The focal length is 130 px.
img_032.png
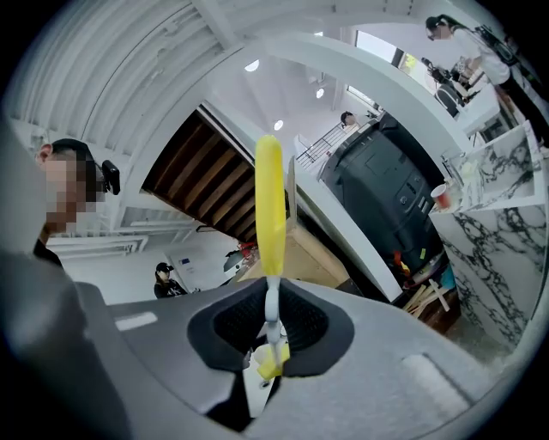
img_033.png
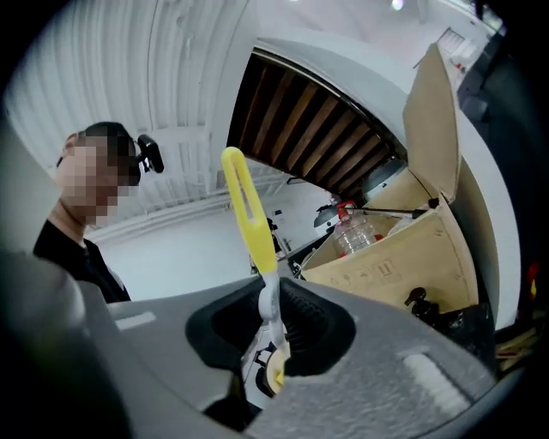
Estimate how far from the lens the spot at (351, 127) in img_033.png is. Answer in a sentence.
Measured from the camera, the spot at (351, 127) in img_033.png is 51.3 inches away.

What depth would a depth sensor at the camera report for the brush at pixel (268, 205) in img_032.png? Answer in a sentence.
The camera is separated from the brush at pixel (268, 205) in img_032.png by 3.9 inches.

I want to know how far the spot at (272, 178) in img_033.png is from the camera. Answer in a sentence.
The spot at (272, 178) in img_033.png is at a depth of 107.9 inches.

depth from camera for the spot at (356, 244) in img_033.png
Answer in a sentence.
The estimated depth of the spot at (356, 244) in img_033.png from the camera is 22.1 inches.

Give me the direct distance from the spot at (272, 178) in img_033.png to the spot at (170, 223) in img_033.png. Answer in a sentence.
The spot at (272, 178) in img_033.png and the spot at (170, 223) in img_033.png sit about 89.5 inches from each other.

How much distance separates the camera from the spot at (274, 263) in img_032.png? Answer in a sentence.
In camera coordinates, the spot at (274, 263) in img_032.png has a depth of 4.0 inches.

